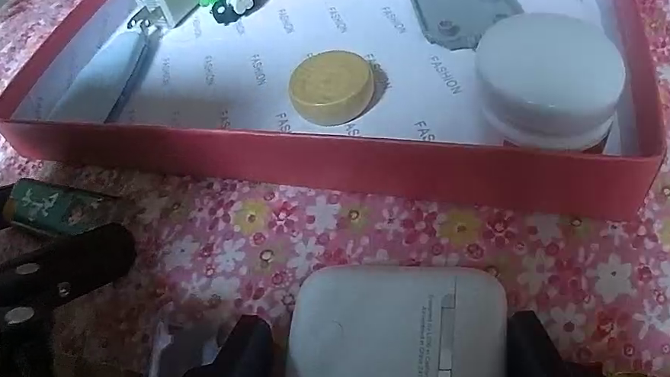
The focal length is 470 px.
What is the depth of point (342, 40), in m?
0.197
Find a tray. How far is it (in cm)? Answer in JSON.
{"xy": [212, 110], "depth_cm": 18.3}
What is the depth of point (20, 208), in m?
0.156
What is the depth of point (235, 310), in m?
0.134
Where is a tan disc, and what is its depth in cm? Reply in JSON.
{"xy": [331, 89], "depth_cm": 16.4}
